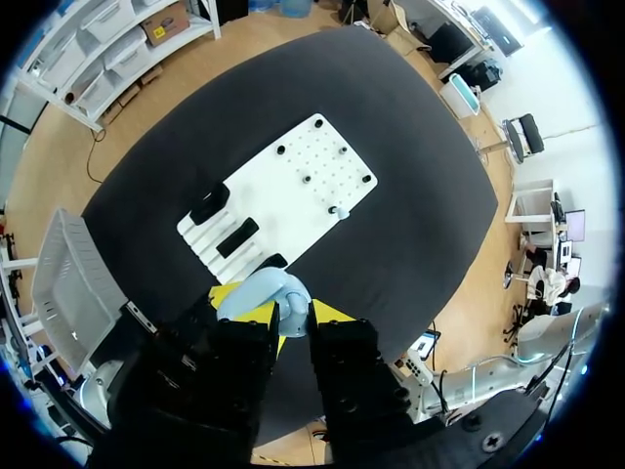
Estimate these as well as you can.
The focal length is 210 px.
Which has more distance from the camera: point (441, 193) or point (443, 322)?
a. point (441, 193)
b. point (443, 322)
b
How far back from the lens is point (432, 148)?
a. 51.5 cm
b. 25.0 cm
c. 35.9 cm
c
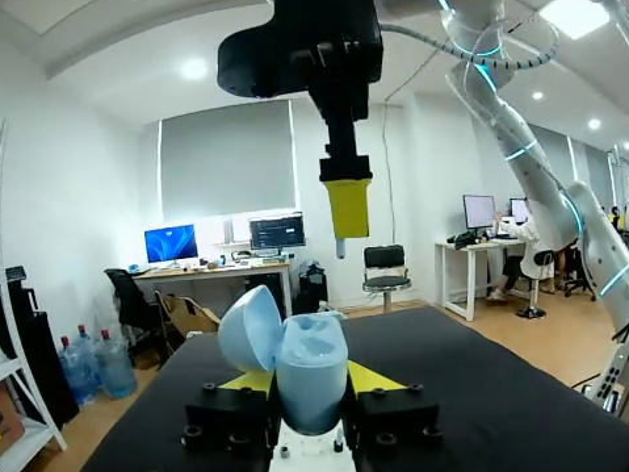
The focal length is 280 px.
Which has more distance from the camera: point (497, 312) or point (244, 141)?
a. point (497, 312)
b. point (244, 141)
b
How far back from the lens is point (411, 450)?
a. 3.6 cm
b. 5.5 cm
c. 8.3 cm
b
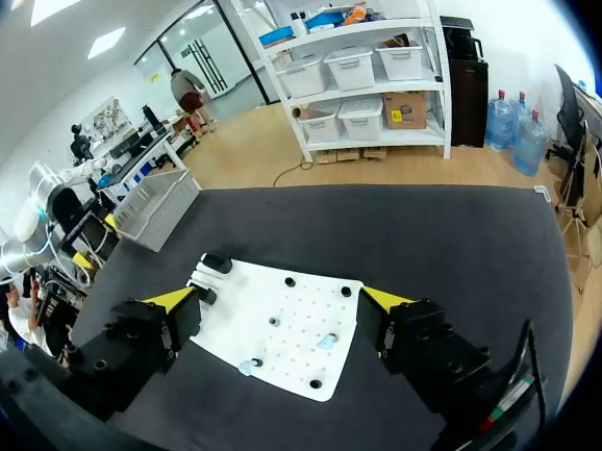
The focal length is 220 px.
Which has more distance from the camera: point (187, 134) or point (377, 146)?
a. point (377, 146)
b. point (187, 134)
b
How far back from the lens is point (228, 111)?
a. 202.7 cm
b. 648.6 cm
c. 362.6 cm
c
